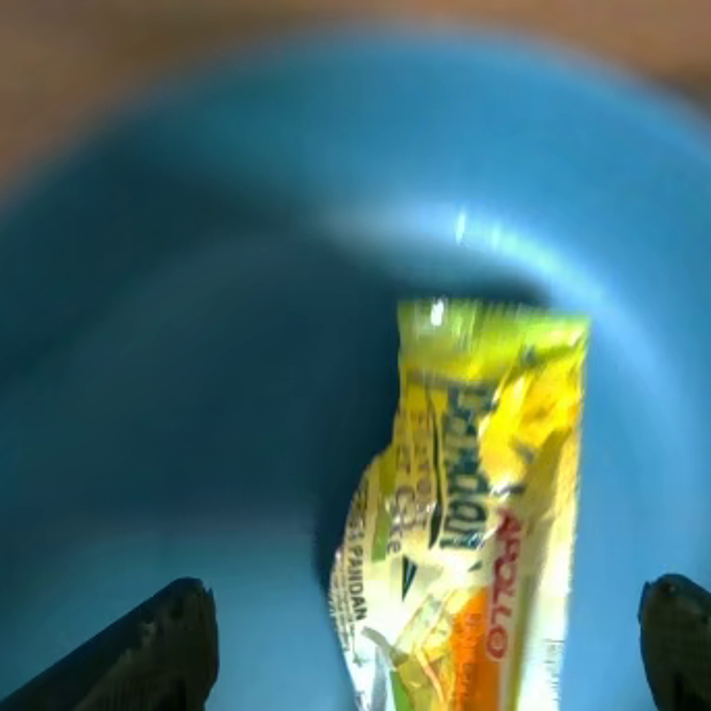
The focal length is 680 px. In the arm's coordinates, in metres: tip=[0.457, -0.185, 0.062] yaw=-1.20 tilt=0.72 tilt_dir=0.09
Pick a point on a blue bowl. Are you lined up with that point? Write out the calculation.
Blue bowl: at (117, 403)
Going straight down, the gripper lands at: (368, 588)
Offset right in the picture: about -0.053 m
Offset up in the picture: about 0.038 m
Picture right, in the arm's axes = (cos(yaw), sin(yaw)) = (cos(-1.20), sin(-1.20)) = (0.362, -0.932)
Picture up, in the arm's axes = (-sin(yaw), cos(yaw)) = (0.932, 0.362)
Move = offset right * picture right + offset up * picture up = -0.053 * (0.362, -0.932) + 0.038 * (0.932, 0.362) = (0.016, 0.063) m
Target = tip + move = (0.457, -0.185) + (0.016, 0.063) = (0.473, -0.122) m
Distance to move = sqrt(0.016^2 + 0.063^2) = 0.065 m
Lined up (within 0.02 m)? 0.065 >= 0.02, so no
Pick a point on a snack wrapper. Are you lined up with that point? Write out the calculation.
Snack wrapper: at (452, 556)
Going straight down, the gripper lands at: (368, 588)
Offset right in the picture: about 0.016 m
Offset up in the picture: about 0.006 m
Picture right, in the arm's axes = (cos(yaw), sin(yaw)) = (cos(-1.20), sin(-1.20)) = (0.362, -0.932)
Picture up, in the arm's axes = (-sin(yaw), cos(yaw)) = (0.932, 0.362)
Move = offset right * picture right + offset up * picture up = 0.016 * (0.362, -0.932) + 0.006 * (0.932, 0.362) = (0.011, -0.013) m
Target = tip + move = (0.457, -0.185) + (0.011, -0.013) = (0.468, -0.198) m
Distance to move = sqrt(0.011^2 + (-0.013)^2) = 0.017 m
Lined up (within 0.02 m)? 0.017 < 0.02, so yes
